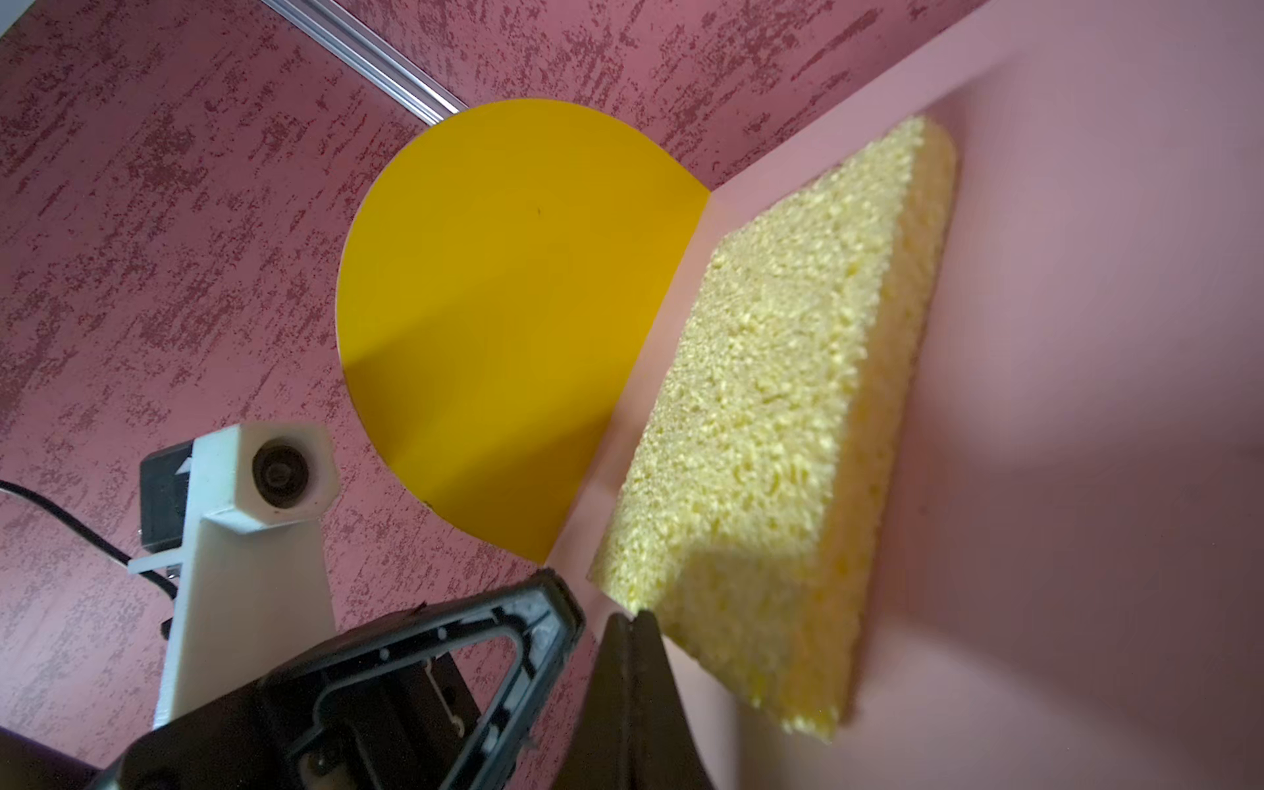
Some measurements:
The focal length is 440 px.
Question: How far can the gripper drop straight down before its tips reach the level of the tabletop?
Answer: 2 cm

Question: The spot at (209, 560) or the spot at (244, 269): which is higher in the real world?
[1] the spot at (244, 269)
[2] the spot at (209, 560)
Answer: 1

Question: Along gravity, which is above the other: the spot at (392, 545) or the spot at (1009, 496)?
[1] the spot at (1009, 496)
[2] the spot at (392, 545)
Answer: 2

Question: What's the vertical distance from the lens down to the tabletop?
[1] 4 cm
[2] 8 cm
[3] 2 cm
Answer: 2

